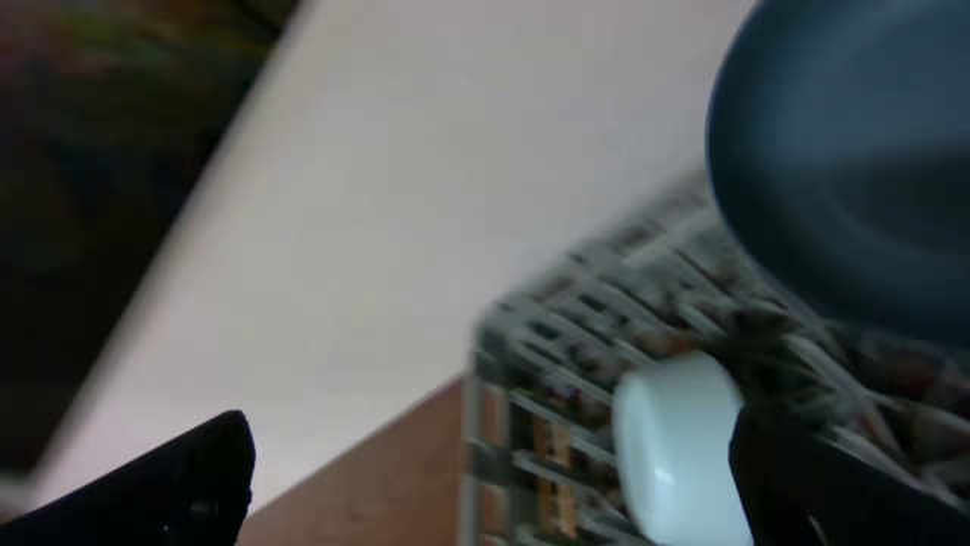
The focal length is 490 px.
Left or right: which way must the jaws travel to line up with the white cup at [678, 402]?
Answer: Right
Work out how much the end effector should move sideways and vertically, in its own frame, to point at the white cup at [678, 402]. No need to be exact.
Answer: Right: 11 cm / down: 10 cm
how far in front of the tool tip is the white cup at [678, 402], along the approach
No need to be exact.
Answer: 14 cm
